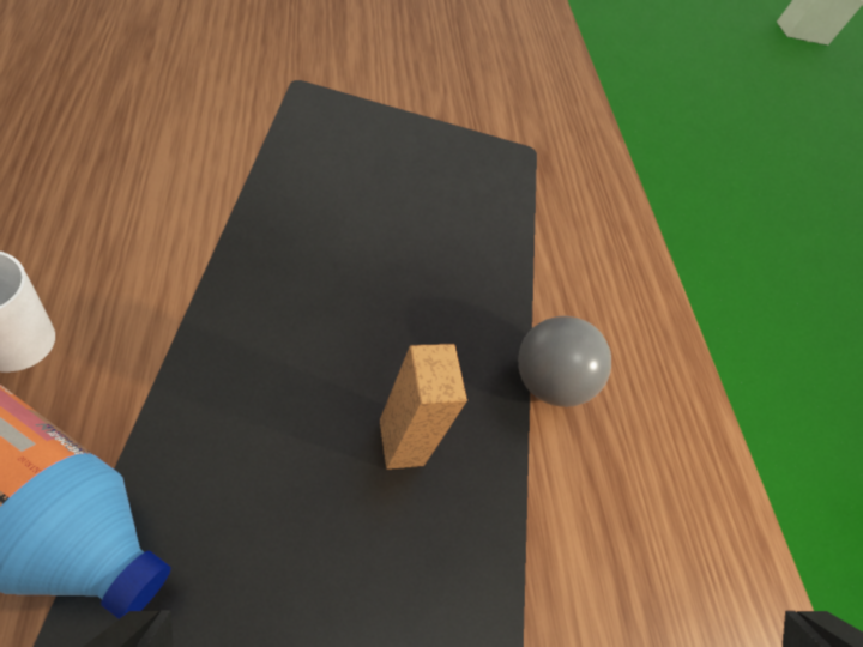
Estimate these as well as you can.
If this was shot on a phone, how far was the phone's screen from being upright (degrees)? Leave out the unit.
54
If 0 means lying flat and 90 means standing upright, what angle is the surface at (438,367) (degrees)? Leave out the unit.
0
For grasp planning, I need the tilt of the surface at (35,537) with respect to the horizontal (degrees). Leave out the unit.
36
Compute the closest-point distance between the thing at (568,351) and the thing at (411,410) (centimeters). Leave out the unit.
7.8
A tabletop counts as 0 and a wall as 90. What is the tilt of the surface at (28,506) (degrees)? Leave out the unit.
3
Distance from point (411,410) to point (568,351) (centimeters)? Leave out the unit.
13.2
